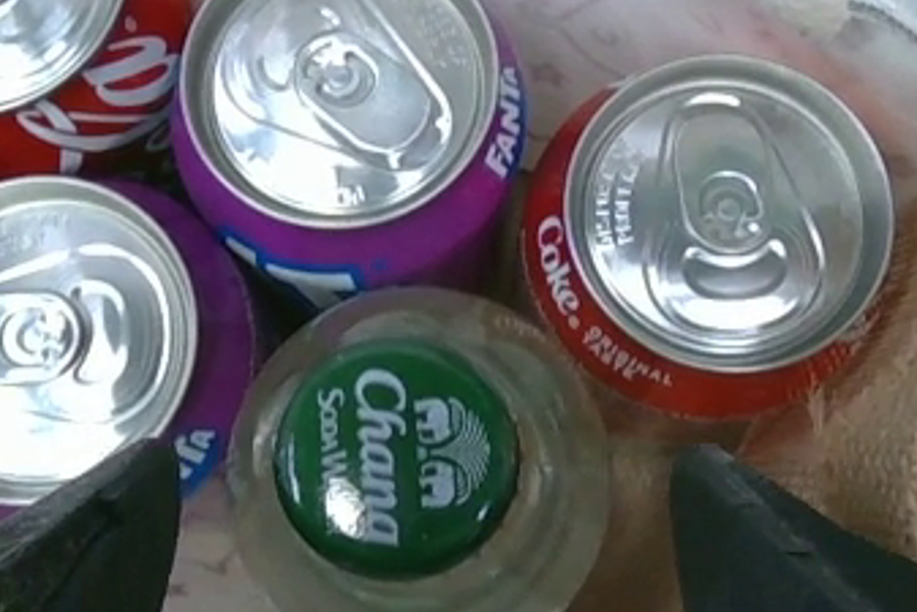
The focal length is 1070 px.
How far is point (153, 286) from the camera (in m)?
0.173
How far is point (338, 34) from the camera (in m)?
0.179
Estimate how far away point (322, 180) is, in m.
0.177
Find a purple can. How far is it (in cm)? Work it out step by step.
Location: (352, 93)
Endpoints: (175, 118), (523, 118)
Size in pixels = 523 - 175 = 348 px
Real size ≈ 6.0 cm
Depth = focal length * real size / size in pixels = 1070 * 6.0 / 348 = 18.4 cm
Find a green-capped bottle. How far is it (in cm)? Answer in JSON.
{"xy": [417, 463], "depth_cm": 11.5}
